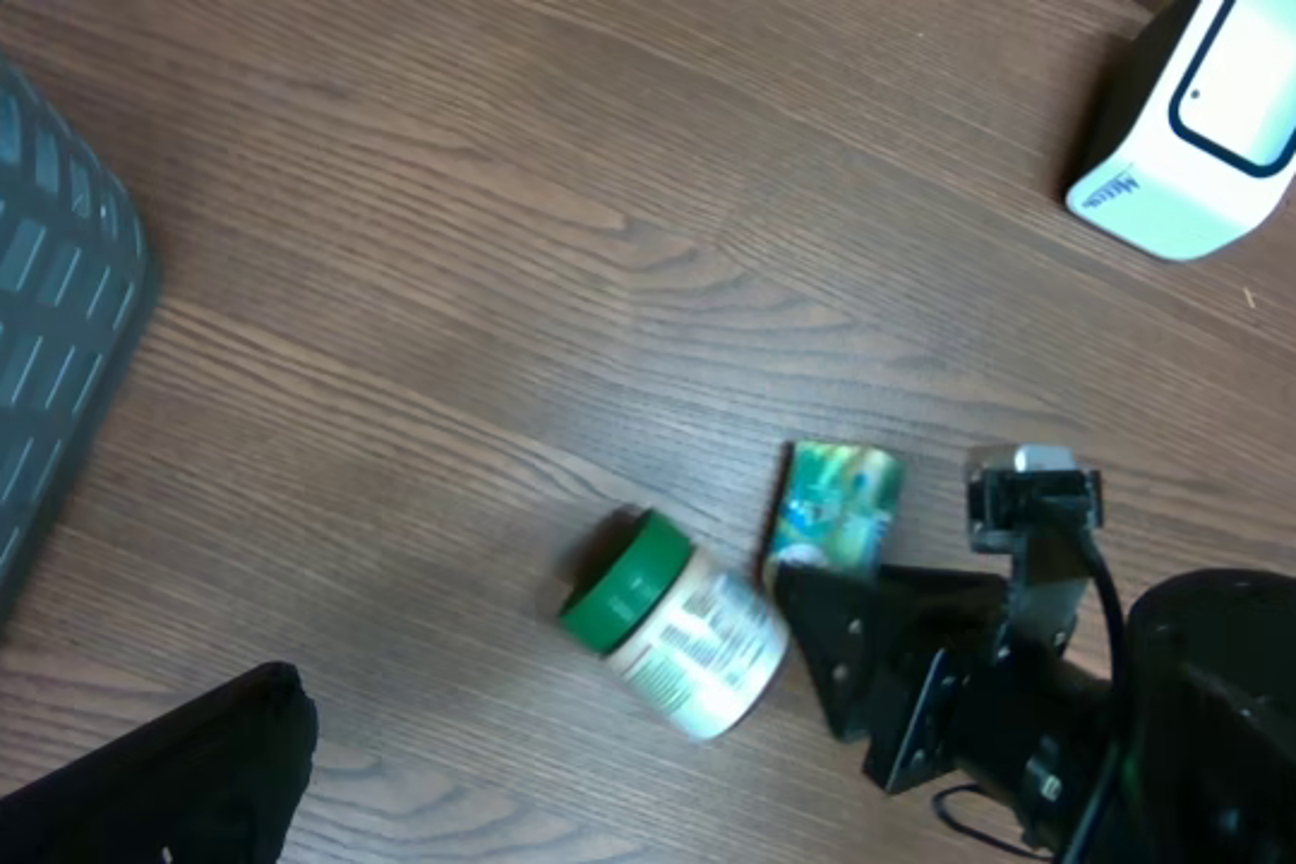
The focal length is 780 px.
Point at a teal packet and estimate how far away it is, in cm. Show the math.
Position in the image: (836, 512)
Opposite edges: (777, 507), (887, 531)
Apparent size = √((887 - 777)² + (531 - 507)²) = 113 px
Real size ≈ 5.6 cm
Distance = focal length · real size / apparent size = 780 · 5.6 / 113 = 38.7 cm
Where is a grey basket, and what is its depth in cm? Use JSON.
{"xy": [34, 255], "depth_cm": 25.2}
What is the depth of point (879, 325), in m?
0.418
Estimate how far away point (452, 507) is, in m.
0.370
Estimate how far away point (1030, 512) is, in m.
0.272
